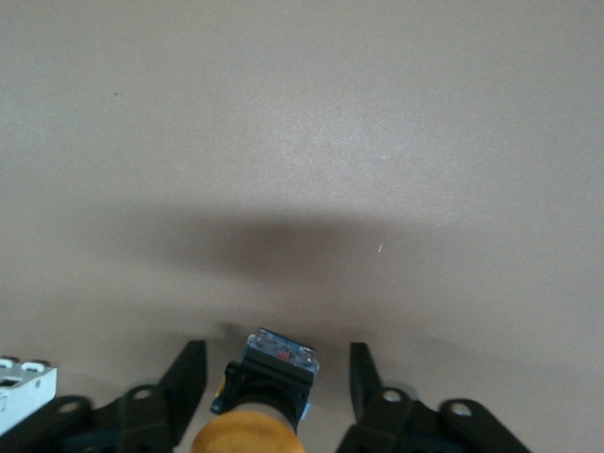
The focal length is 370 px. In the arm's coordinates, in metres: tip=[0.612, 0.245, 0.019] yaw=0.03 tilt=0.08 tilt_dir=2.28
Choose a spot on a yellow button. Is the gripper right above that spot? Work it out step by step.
Yellow button: at (255, 428)
Going straight down, the gripper lands at: (280, 360)
Gap right in the picture ≈ -0.002 m
Gap up in the picture ≈ -0.001 m
Picture right, in the arm's axes = (cos(yaw), sin(yaw)) = (cos(0.03), sin(0.03)) = (1.000, 0.030)
Picture up, in the arm's axes = (-sin(yaw), cos(yaw)) = (-0.030, 1.000)
Move = gap right × picture right + gap up × picture up = -0.002 × (1.000, 0.030) + (-0.001) × (-0.030, 1.000) = (-0.002, -0.001) m
Goal = tip + move = (0.612, 0.245) + (-0.002, -0.001) = (0.610, 0.244) m
Distance to move = √((-0.002)² + (-0.001)²) = 0.002 m
Lined up (within 0.02 m)? 0.002 < 0.02, so yes
